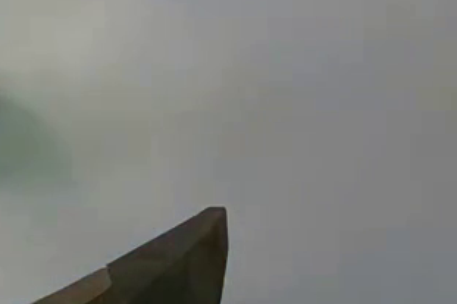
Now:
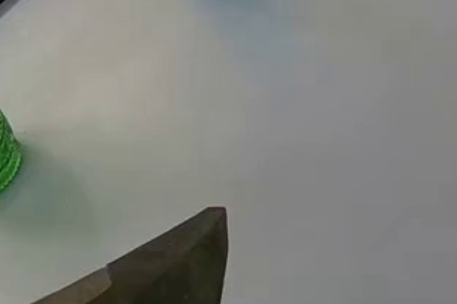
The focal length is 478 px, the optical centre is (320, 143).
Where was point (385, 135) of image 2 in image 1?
[364, 68]
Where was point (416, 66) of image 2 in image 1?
out of view
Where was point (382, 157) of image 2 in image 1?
[361, 91]
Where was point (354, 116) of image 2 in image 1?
[331, 49]
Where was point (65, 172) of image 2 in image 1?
[29, 119]
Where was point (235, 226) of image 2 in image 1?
[212, 167]
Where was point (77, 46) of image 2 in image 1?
out of view
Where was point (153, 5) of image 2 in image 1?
out of view
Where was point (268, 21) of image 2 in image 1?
out of view
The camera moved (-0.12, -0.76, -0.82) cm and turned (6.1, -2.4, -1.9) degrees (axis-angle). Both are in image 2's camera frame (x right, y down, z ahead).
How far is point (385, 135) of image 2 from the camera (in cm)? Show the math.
Match in image 1: (364, 68)
Lens distortion: small
Without the rotation = (364, 68) rotated by (-6.1, 2.4, 1.9) degrees = (385, 121)
Parallax in y = 121 − 135 = -14 px
Pixels from centre = 121 − 143 = -22 px
Depth = (focal length × move down − pixels from centre × move ahead) / parallax = (478 × (-0.76) − (-22) × (-0.82)) / (-14) = (-363.28 − 18.04) / (-14) = -381.32 / (-14) = 27.2 cm
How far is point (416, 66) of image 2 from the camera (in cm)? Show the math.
Match in image 1: out of view, so can't triangulate
Estimated depth ≈ 28.9 cm
